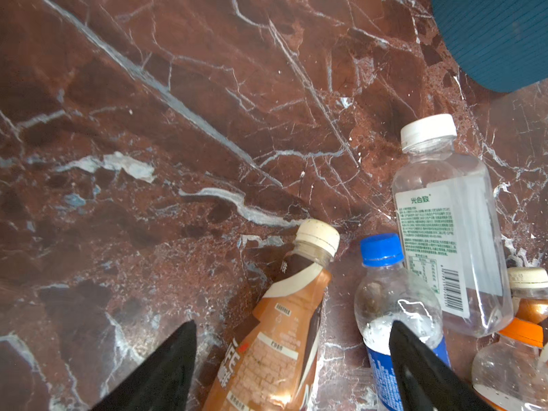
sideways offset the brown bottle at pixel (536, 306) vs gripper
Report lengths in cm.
Estimate: 25.1 cm right.
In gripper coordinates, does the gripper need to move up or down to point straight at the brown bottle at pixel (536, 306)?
Move down.
